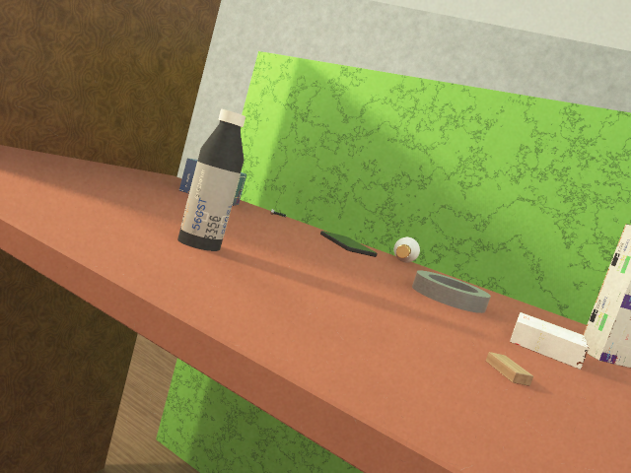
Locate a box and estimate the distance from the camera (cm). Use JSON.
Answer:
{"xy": [550, 340], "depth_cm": 53.6}

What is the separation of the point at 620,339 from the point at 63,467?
1.43m

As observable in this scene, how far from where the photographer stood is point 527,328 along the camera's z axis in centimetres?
54.7

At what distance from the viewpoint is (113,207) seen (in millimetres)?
658

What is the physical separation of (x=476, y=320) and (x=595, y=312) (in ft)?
0.51

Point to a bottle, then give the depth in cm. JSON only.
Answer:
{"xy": [214, 185], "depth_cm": 55.1}

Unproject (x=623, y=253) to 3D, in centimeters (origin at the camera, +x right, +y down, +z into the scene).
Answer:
(38.9, 2.2, 60.0)

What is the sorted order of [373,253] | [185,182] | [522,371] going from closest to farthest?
[522,371] → [373,253] → [185,182]

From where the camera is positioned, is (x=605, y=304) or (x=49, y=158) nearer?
(x=605, y=304)

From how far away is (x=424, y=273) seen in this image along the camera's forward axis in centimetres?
72.7

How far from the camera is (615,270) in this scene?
60.5 centimetres

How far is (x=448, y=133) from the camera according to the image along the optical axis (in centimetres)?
121.3

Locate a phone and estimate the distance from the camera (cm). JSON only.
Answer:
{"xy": [348, 243], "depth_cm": 93.3}

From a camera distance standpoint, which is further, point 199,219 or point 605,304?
point 605,304

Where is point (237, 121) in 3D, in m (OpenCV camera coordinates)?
(-0.092, -0.134, 0.555)

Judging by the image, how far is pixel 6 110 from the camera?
931 millimetres

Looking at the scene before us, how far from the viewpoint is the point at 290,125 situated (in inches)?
56.84

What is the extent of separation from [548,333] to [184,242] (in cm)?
43.2

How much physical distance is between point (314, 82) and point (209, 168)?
0.95m

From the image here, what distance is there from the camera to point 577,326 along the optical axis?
2.640ft
